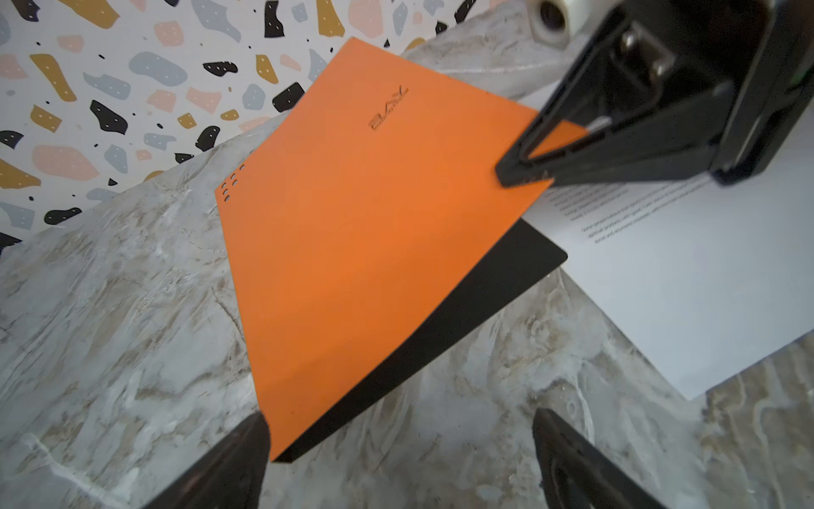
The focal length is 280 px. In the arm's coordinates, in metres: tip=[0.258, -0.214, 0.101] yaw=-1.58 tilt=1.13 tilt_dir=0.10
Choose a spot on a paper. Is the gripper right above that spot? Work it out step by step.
Paper: pixel (691, 258)
Going straight down, the gripper lands at: (432, 461)
Offset right in the picture ~ 0.186 m
Offset up in the picture ~ 0.104 m
Picture right, in the arm's axes = (cos(yaw), sin(yaw)) = (cos(-1.58), sin(-1.58)) = (-0.009, -1.000)
Picture up, in the arm's axes = (-sin(yaw), cos(yaw)) = (1.000, -0.009)
Move = offset right * picture right + offset up * picture up = 0.186 * (-0.009, -1.000) + 0.104 * (1.000, -0.009) = (0.102, -0.187) m
Goal = tip + move = (0.258, -0.214) + (0.102, -0.187) = (0.360, -0.401) m
Length of the move = sqrt(0.102**2 + (-0.187)**2) = 0.213 m
Lined up (within 0.02 m)? 0.213 >= 0.02, so no
